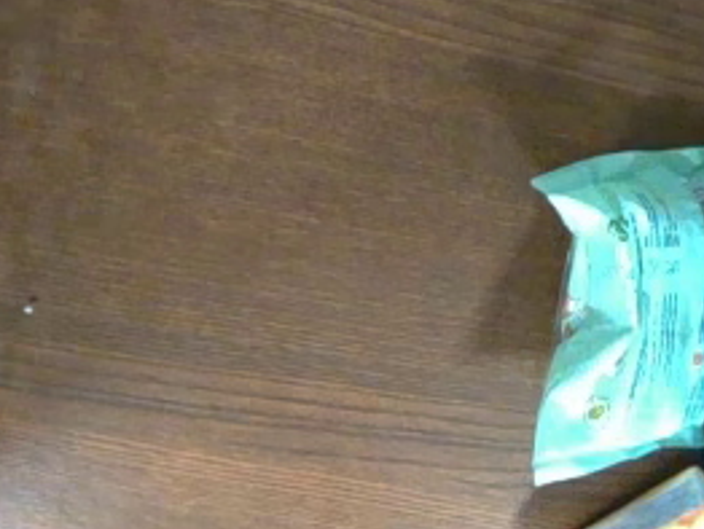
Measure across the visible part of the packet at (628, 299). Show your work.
Real span ≈ 11.3 cm
Edge pixels: (628, 154), (628, 460)
Span in the image = 460 − 154 = 306 px
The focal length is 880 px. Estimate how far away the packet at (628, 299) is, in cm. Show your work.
Distance = focal length × real span ÷ span in the image = 880 × 11.3 ÷ 306 = 32.5 cm
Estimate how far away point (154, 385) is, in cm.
35.0
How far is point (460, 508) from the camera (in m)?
0.36
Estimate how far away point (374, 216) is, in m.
0.34
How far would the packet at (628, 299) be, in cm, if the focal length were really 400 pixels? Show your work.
Distance = focal length × real span ÷ span in the image = 400 × 11.3 ÷ 306 = 14.8 cm
